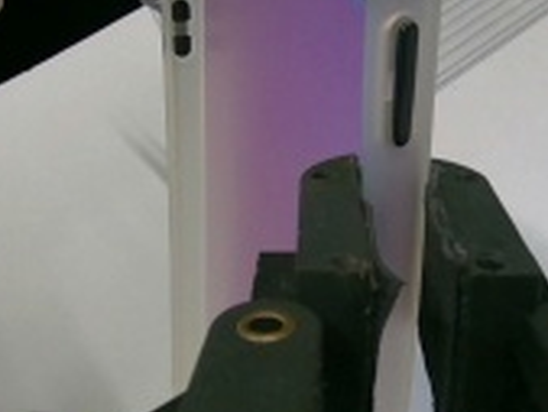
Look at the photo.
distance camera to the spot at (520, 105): 30 cm
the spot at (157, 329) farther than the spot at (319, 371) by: 21 cm
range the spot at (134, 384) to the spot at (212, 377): 21 cm
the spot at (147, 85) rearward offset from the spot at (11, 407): 14 cm
